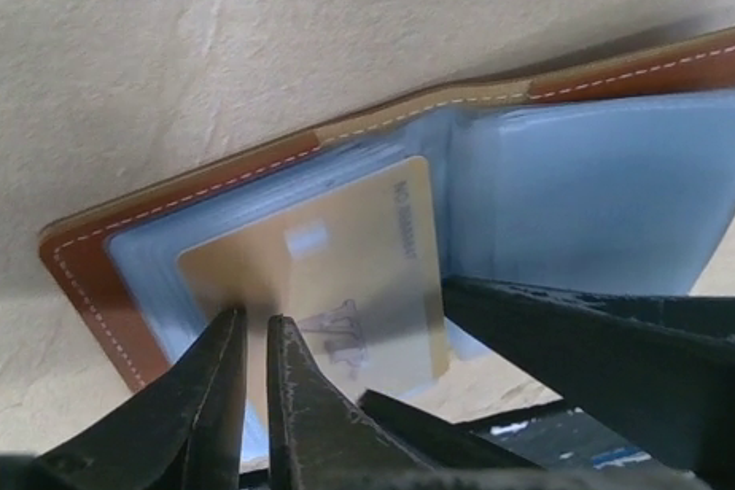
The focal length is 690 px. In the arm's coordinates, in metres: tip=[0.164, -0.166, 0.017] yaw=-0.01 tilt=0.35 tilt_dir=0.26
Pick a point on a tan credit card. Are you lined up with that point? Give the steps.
Tan credit card: at (330, 264)
Where the gripper would land: (236, 279)
Offset right in the picture ≈ 0.019 m
Offset up in the picture ≈ 0.009 m
Picture right, in the arm's axes = (cos(yaw), sin(yaw)) = (cos(-0.01), sin(-0.01)) = (1.000, -0.010)
Picture up, in the arm's axes = (-sin(yaw), cos(yaw)) = (0.010, 1.000)
Move = offset right × picture right + offset up × picture up = 0.019 × (1.000, -0.010) + 0.009 × (0.010, 1.000) = (0.019, 0.009) m
Goal = tip + move = (0.164, -0.166) + (0.019, 0.009) = (0.183, -0.157) m
Distance to move = √(0.019² + 0.009²) = 0.021 m
Lined up (within 0.02 m)? 0.021 ≥ 0.02, so no
